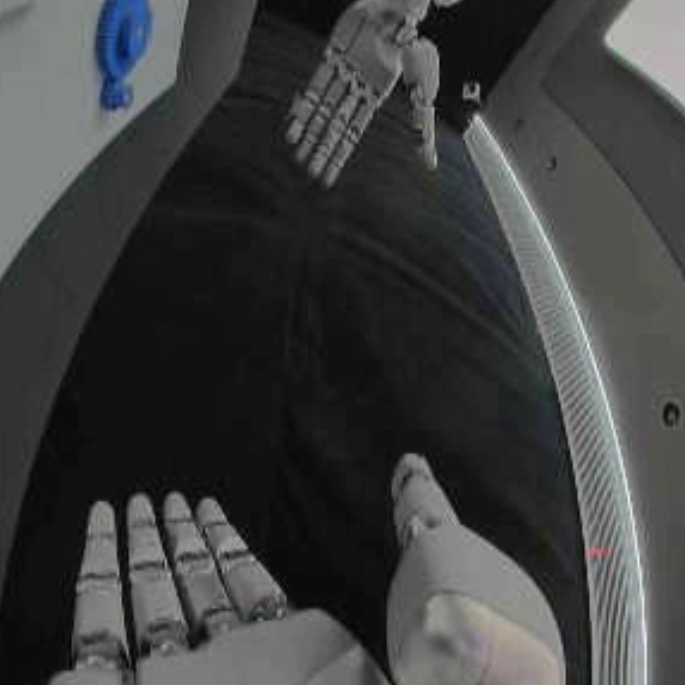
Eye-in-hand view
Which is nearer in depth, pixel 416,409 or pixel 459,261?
pixel 416,409
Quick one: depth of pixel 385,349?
about 0.93 meters
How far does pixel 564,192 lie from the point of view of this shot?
about 1.53 meters
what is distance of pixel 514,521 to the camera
about 0.86 meters
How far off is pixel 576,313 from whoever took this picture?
about 1.33 meters
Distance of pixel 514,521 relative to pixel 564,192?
about 1.48 meters
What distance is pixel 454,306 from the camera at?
about 1.21 meters
